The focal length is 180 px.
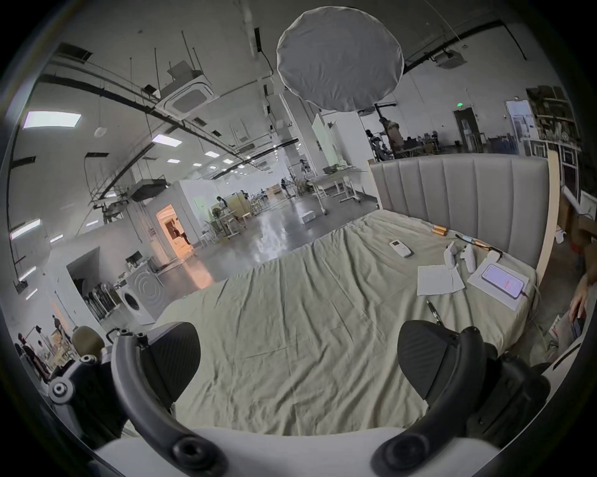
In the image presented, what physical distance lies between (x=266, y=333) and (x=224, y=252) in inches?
157.55

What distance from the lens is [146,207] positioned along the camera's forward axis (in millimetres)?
5795

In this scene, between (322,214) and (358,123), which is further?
(322,214)

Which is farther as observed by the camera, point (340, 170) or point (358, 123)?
point (340, 170)

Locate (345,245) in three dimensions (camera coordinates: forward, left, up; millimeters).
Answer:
(974, -263, -37)

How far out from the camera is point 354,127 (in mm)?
2536

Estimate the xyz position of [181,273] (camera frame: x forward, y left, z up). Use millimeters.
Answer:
(4240, 3346, -984)

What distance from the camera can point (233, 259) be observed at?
3421 millimetres

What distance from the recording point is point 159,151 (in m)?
5.204

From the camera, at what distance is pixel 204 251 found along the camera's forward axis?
5.477 metres

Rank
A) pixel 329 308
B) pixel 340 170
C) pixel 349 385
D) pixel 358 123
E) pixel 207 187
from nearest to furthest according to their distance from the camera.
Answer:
1. pixel 349 385
2. pixel 329 308
3. pixel 358 123
4. pixel 340 170
5. pixel 207 187

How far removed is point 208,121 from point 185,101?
4883 millimetres

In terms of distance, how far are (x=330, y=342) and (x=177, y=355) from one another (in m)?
0.500

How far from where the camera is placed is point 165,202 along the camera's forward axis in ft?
19.704

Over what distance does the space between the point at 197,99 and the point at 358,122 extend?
3035 mm

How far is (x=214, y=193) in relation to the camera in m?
7.182

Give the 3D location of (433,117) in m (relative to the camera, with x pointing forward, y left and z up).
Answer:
(4.775, -5.656, 5.096)

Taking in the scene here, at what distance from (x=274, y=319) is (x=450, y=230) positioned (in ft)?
2.935

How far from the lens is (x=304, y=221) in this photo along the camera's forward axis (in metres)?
3.538

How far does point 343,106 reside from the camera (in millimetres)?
1057

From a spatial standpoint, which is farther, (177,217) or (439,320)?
(177,217)

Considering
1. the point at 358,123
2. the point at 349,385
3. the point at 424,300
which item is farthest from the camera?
the point at 358,123

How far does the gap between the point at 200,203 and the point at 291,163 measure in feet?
14.263
